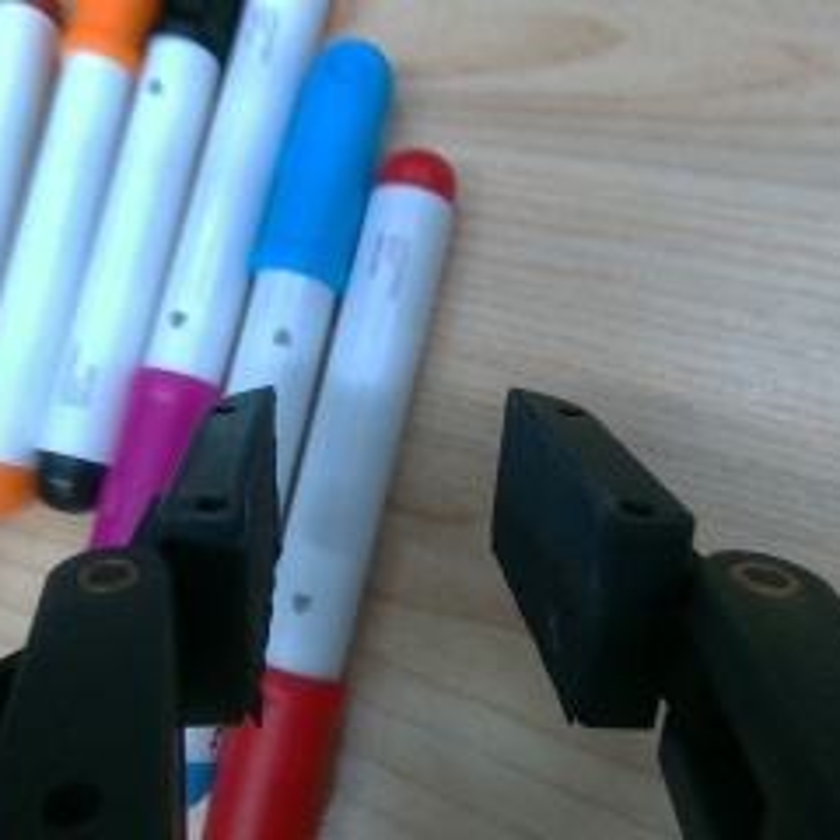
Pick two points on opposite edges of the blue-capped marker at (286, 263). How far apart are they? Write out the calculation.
Actual size ≈ 1.7 cm
Endpoints: (253, 254), (344, 279)
Size in the image = √((344 − 253)² + (279 − 254)²) = 94 px
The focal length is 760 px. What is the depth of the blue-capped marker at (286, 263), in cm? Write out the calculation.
Distance from the camera = focal length × actual size / size in the image = 760 × 1.7 / 94 = 13.7 cm
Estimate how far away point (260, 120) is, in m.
0.138
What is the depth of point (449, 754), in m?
0.124
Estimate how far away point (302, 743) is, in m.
0.116
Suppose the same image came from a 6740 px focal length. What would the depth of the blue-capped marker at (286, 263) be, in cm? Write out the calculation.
Distance from the camera = focal length × actual size / size in the image = 6740 × 1.7 / 94 = 121.9 cm
